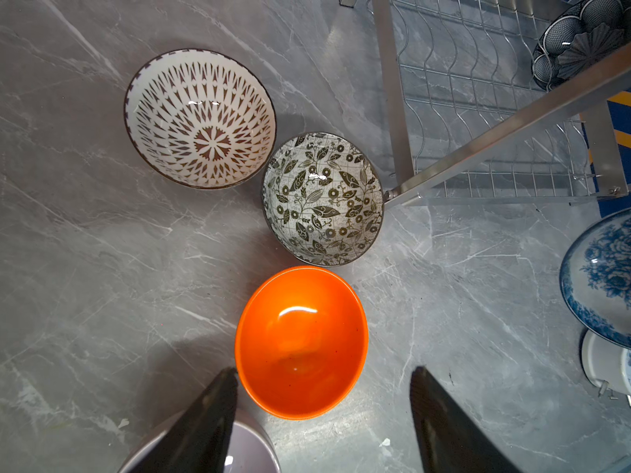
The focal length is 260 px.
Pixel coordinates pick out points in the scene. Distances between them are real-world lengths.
<question>Between the spot at pixel (418, 297) and the spot at pixel (533, 434), what's the distance? Tell me briefly.</question>
<answer>Just about 240 millimetres.</answer>
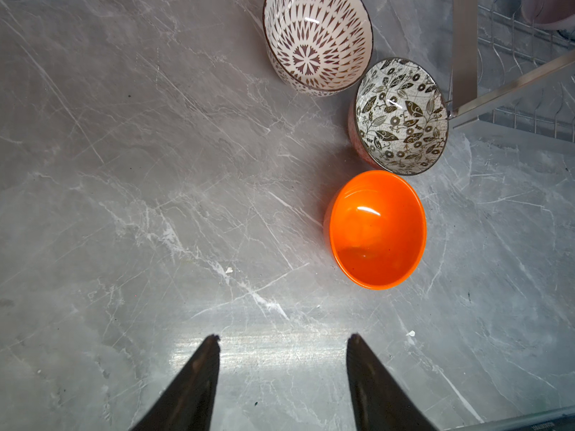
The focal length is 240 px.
<question>Between the spot at pixel (328, 167) and the spot at pixel (155, 115), what's the distance? Tell me briefly.</question>
<answer>Just about 194 millimetres.</answer>
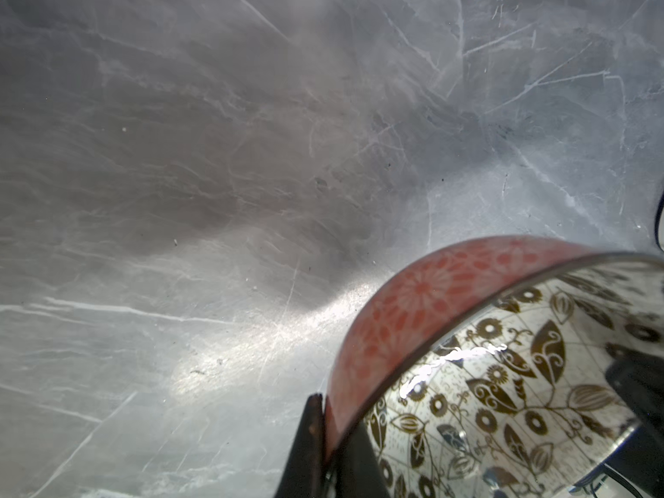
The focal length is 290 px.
<question>Between the spot at pixel (66, 373) and the spot at pixel (143, 205), what's the distance? Tell me briefly.</question>
<answer>Just about 86 millimetres.</answer>
